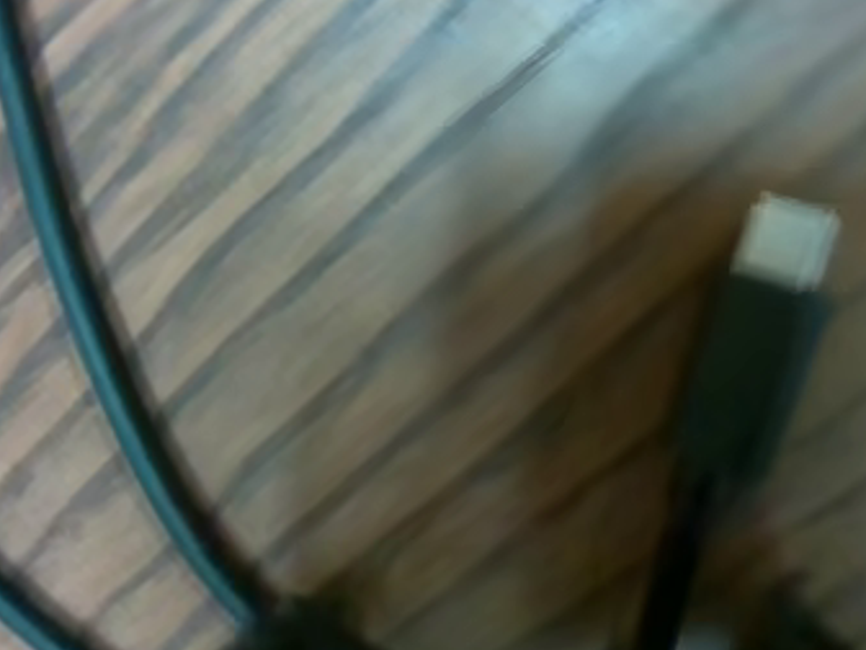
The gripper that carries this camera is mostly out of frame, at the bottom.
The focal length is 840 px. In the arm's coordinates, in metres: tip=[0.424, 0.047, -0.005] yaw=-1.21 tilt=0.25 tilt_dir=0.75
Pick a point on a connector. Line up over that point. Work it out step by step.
Connector: at (766, 318)
Spot straight below the gripper: (558, 623)
Error right in the picture ≈ 0.022 m
Error up in the picture ≈ 0.038 m
Picture right, in the arm's axes = (cos(yaw), sin(yaw)) = (cos(-1.21), sin(-1.21)) = (0.353, -0.936)
Picture up, in the arm's axes = (-sin(yaw), cos(yaw)) = (0.936, 0.353)
Move = error right × picture right + error up × picture up = 0.022 × (0.353, -0.936) + 0.038 × (0.936, 0.353) = (0.043, -0.007) m
Goal = tip + move = (0.424, 0.047) + (0.043, -0.007) = (0.467, 0.040) m
Distance to move = √(0.043² + (-0.007)²) = 0.044 m
Lined up before the move (within 0.02 m)? 0.044 ≥ 0.02, so no
